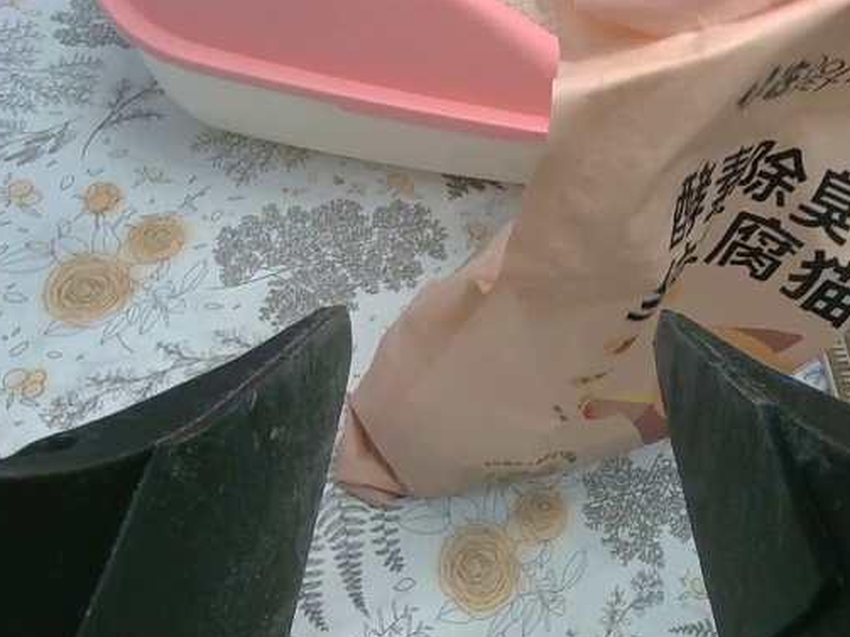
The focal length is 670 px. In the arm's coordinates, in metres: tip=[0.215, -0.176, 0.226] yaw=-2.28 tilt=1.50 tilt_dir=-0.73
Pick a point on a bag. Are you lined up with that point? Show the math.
Bag: pixel (756, 87)
Going straight down, the gripper lands at: (373, 528)
Error right in the image ~ 0.056 m
Error up in the image ~ 0.060 m
Image right, in the arm's axes = (cos(yaw), sin(yaw)) = (cos(-2.28), sin(-2.28)) = (-0.651, -0.759)
Image up, in the arm's axes = (-sin(yaw), cos(yaw)) = (0.759, -0.651)
Move = error right * image right + error up * image up = 0.056 * (-0.651, -0.759) + 0.060 * (0.759, -0.651) = (0.009, -0.082) m
New position = tip + move = (0.215, -0.176) + (0.009, -0.082) = (0.224, -0.258) m
Distance to move = sqrt(0.009**2 + (-0.082)**2) = 0.082 m
Lined up (within 0.02 m)? 0.082 >= 0.02, so no
